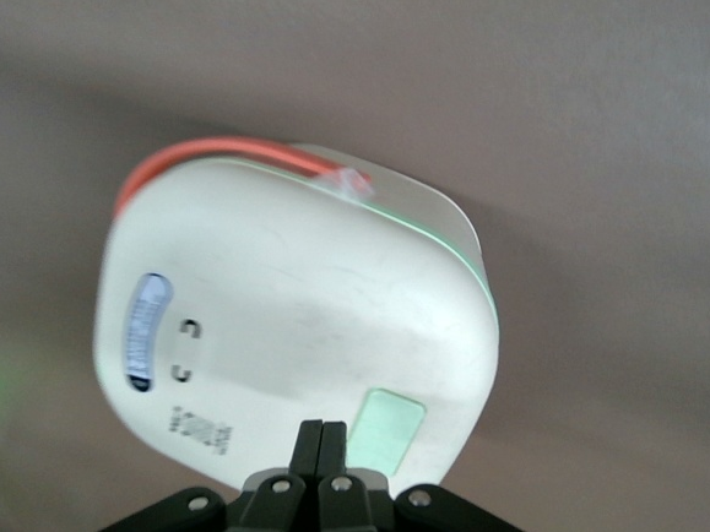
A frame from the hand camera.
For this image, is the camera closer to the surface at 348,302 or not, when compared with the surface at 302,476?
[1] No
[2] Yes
1
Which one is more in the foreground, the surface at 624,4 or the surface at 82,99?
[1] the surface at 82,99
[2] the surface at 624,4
2
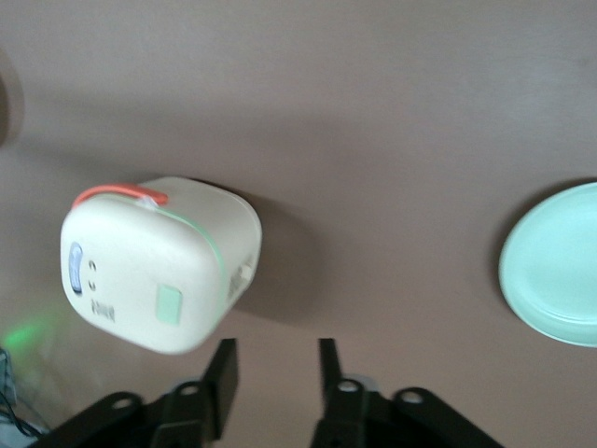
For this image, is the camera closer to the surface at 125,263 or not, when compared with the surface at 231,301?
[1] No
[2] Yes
2
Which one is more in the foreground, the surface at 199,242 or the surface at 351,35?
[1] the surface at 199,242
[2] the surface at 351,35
1
